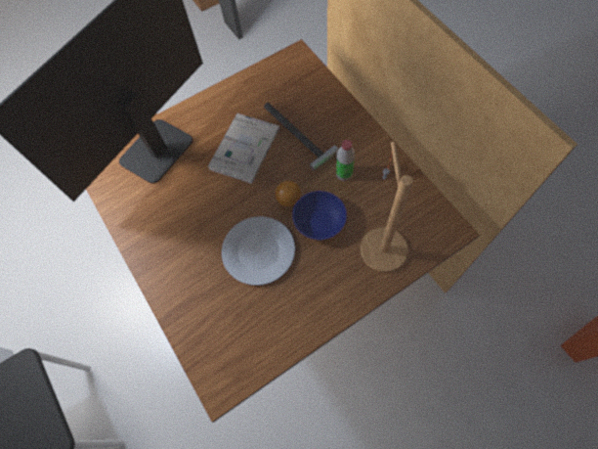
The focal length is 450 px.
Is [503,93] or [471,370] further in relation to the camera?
[471,370]

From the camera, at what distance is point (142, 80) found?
1.350 meters

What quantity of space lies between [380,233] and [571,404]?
1362 millimetres

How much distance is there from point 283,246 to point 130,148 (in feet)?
2.122

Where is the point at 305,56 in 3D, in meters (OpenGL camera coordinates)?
(0.025, 0.635, -1.725)

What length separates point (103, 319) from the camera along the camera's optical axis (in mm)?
2246

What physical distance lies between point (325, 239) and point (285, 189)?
199 millimetres

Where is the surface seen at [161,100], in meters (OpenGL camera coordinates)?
(-0.435, 0.394, -1.465)

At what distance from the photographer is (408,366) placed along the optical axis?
2.074 meters

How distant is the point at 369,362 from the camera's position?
2091mm

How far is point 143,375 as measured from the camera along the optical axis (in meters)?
2.124

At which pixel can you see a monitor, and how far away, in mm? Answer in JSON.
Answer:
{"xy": [106, 94], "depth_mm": 1262}

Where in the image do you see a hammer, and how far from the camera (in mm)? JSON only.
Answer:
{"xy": [303, 139], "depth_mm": 1539}

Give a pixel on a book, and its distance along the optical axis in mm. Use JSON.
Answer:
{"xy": [243, 148], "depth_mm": 1544}

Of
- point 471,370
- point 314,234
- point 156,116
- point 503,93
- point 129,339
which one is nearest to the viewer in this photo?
point 503,93

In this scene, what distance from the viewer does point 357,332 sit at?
2153mm

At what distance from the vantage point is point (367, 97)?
5.994ft

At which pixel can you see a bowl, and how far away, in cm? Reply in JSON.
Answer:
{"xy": [320, 215], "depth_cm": 143.9}

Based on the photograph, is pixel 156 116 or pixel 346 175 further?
pixel 156 116

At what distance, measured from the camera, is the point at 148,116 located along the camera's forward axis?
140.7 centimetres

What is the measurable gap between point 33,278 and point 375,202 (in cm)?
186.7
